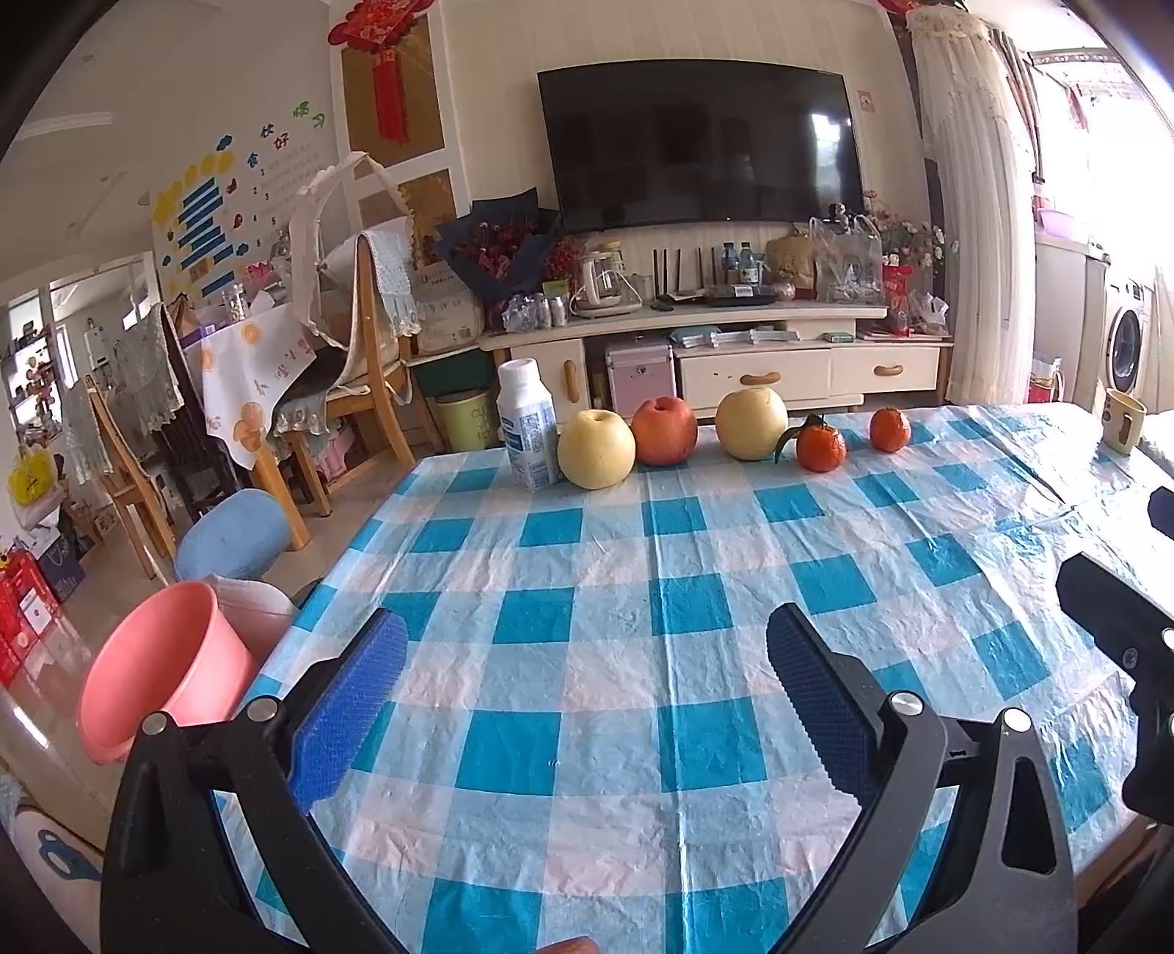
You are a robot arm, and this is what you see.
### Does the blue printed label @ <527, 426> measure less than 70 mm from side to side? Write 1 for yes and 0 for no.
1

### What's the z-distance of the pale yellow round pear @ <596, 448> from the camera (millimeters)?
434

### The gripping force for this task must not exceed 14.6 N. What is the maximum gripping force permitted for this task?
14.6 N

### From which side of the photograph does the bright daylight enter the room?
The right side

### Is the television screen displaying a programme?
No, it is dark.

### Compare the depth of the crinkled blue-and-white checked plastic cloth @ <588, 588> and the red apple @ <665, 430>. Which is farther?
red apple

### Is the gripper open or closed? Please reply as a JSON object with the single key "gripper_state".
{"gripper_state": "open"}

